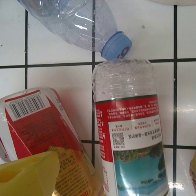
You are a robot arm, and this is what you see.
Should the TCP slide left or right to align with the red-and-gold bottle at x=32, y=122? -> It's left for the red-and-gold bottle at x=32, y=122.
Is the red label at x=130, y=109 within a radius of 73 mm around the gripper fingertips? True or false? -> true
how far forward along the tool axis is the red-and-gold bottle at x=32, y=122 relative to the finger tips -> Still 5.9 cm.
